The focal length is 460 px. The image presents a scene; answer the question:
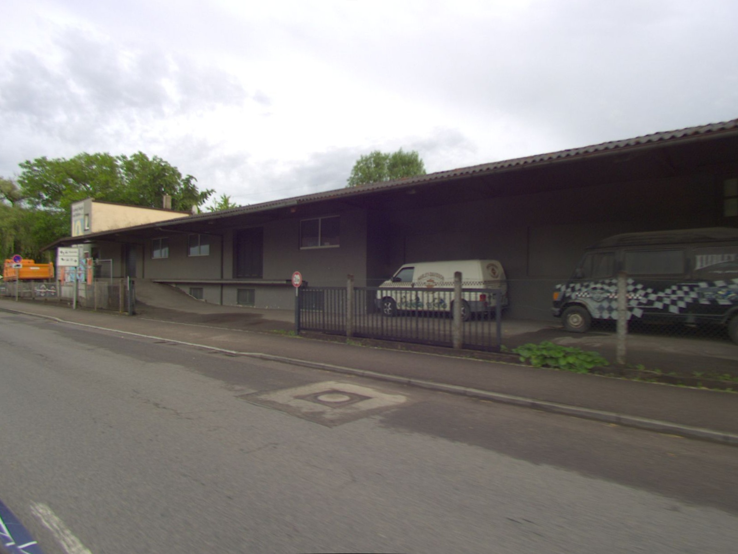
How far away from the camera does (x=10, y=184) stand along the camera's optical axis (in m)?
48.5

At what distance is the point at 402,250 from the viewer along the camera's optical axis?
18.5m

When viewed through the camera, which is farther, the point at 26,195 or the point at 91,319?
the point at 26,195

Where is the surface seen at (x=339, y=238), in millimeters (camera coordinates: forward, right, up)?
(18639, -1206, 1493)

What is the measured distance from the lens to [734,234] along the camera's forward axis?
9.84 metres

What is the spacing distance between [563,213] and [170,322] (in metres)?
15.3

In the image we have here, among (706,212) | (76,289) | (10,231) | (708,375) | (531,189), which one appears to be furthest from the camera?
(10,231)

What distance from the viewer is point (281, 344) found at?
468 inches

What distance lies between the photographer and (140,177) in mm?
47999

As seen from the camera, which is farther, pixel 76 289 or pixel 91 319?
pixel 76 289

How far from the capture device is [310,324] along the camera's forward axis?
1519cm

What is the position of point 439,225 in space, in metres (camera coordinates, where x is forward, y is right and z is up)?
(17.30, 2.62, 1.86)

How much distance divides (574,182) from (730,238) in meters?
4.96

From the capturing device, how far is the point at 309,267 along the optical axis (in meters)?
19.9

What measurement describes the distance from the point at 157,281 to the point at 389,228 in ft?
59.8

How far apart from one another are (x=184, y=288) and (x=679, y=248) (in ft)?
80.4

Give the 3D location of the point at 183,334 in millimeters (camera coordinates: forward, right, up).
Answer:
(14615, -5964, -1784)

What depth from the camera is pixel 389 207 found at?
1879 cm

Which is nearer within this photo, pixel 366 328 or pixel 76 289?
pixel 366 328

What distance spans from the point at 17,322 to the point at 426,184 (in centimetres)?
1998

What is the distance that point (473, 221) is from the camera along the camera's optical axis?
16.4 meters

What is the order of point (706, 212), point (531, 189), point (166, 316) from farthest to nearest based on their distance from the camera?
point (166, 316) > point (531, 189) > point (706, 212)

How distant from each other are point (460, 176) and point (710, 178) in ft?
21.9
